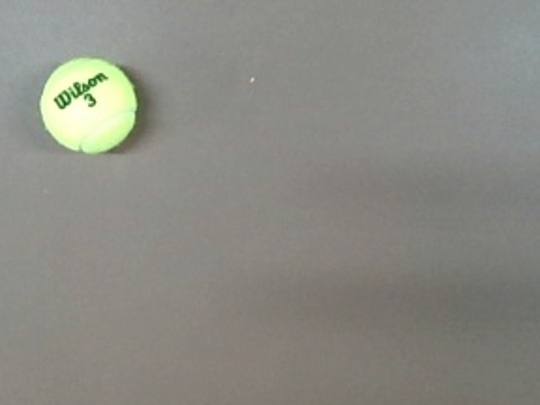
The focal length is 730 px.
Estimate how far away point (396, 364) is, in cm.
59.5
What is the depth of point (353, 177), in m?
0.570
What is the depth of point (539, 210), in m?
0.573
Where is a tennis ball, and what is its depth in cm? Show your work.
Pixel: (90, 104)
Opposite edges: (40, 105), (135, 105)
Apparent span = 135 - 40 = 95 px
Real span: about 6.7 cm
Distance from the camera = focal length * real span / apparent span = 730 * 6.7 / 95 = 51.5 cm
